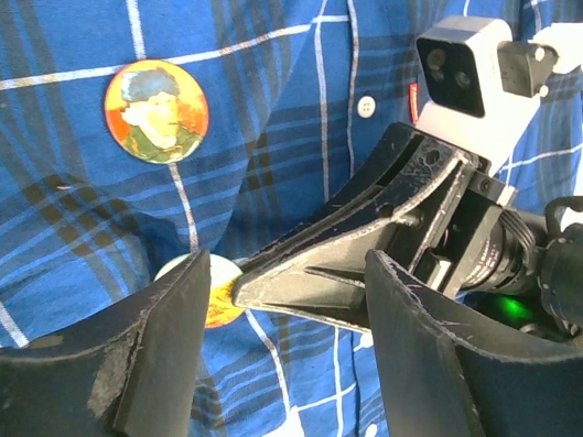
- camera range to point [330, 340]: 281 mm
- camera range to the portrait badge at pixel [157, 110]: 179 mm
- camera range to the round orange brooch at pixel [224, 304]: 195 mm
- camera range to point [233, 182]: 201 mm
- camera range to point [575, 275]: 220 mm
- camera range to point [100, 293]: 184 mm
